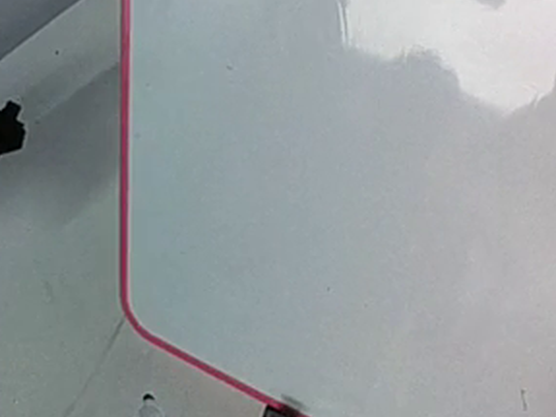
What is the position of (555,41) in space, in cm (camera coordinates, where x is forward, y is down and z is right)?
(22.8, -5.9, 10.4)

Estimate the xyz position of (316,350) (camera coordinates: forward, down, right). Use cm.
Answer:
(33.3, 7.1, 2.1)

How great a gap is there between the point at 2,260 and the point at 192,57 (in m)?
0.275

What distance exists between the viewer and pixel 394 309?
301 millimetres

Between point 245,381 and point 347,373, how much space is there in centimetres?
6.8

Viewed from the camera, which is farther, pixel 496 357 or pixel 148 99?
pixel 148 99

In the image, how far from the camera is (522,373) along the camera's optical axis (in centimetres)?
27.3

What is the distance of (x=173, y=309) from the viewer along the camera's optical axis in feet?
1.244

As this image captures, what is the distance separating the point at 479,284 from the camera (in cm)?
27.4

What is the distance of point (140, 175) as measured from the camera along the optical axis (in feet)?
1.177

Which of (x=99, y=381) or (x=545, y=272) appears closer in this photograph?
(x=545, y=272)

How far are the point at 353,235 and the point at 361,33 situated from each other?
89 millimetres

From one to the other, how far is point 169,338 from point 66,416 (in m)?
0.094

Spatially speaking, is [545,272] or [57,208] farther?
[57,208]

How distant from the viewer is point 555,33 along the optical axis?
227 millimetres

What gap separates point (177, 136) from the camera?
0.338m

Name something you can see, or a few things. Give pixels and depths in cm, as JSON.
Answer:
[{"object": "board", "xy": [469, 111], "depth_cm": 25.5}]

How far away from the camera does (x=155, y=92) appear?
335 millimetres
